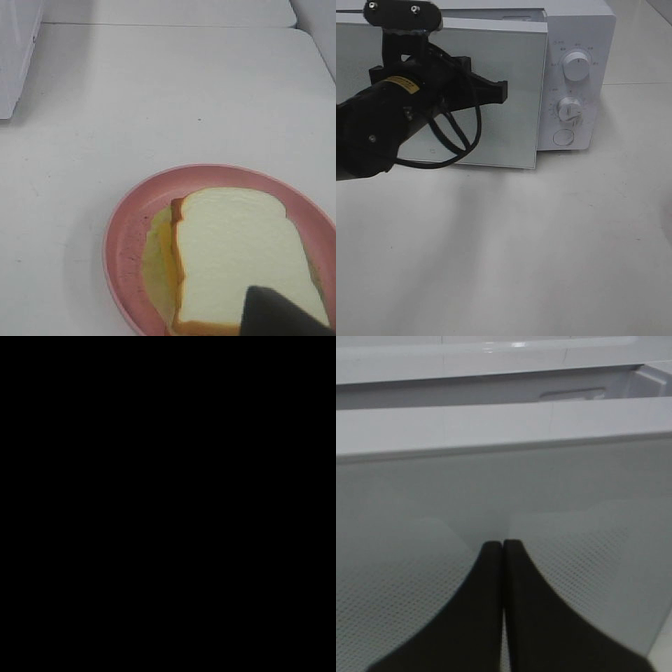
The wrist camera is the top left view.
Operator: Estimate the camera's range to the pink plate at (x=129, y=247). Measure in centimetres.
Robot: About 41.8 centimetres from the camera.
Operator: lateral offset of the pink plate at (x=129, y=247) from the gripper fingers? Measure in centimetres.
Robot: Around 2.4 centimetres right.
